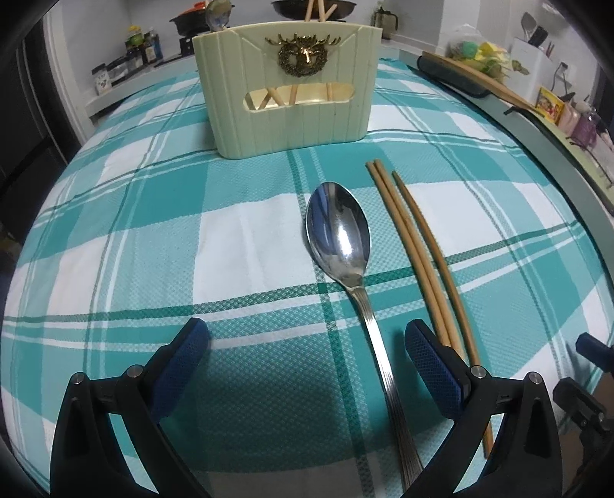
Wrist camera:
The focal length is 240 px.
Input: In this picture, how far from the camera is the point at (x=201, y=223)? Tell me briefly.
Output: Close to 16.4 centimeters.
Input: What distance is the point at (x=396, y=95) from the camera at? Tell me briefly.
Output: I'd estimate 32.1 centimeters.
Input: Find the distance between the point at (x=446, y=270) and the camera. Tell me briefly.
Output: About 13.6 centimeters from the camera.
